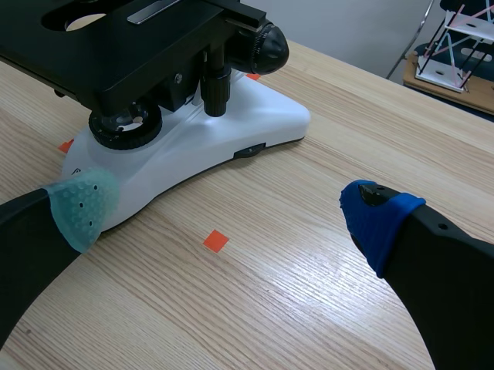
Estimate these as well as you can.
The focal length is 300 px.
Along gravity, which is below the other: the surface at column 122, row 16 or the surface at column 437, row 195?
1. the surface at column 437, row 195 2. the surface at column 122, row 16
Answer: 1.
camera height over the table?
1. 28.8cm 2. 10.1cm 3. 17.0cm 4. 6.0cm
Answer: 1.
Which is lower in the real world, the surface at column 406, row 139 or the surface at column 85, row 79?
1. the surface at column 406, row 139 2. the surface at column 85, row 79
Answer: 1.
